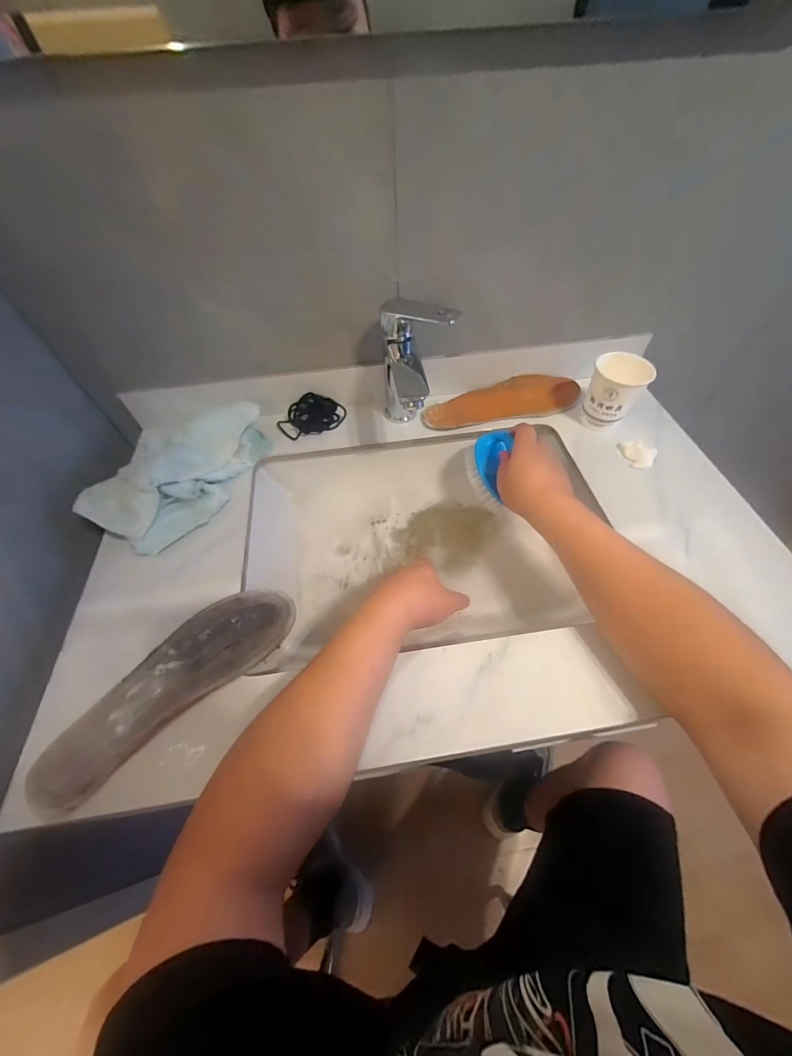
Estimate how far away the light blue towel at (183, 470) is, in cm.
47.3
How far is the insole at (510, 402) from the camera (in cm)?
56.3
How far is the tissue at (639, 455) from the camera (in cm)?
49.8
